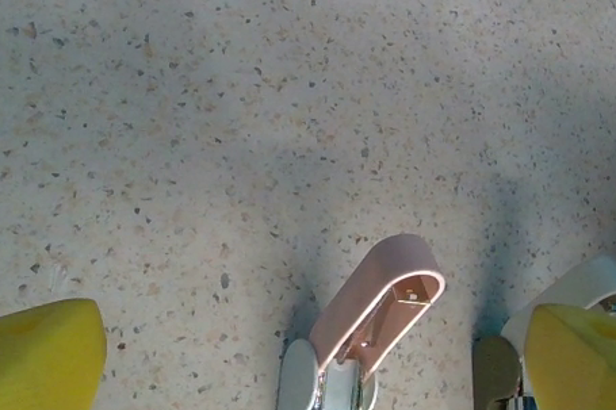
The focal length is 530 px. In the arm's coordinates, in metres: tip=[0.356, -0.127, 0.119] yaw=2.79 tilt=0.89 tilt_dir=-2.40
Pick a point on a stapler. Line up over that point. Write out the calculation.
Stapler: pixel (379, 306)
Where the gripper would land: (162, 312)
Gap right in the image ≈ 0.061 m
Gap up in the image ≈ 0.002 m
Image right, in the arm's axes = (cos(yaw), sin(yaw)) = (cos(2.79), sin(2.79)) = (-0.939, 0.344)
Image up, in the arm's axes = (-sin(yaw), cos(yaw)) = (-0.344, -0.939)
Move = gap right × image right + gap up × image up = 0.061 × (-0.939, 0.344) + 0.002 × (-0.344, -0.939) = (-0.058, 0.019) m
Goal = tip + move = (0.356, -0.127) + (-0.058, 0.019) = (0.298, -0.108) m
Length of the move = √((-0.058)² + 0.019²) = 0.061 m
Lined up before the move (within 0.02 m)? 0.061 ≥ 0.02, so no
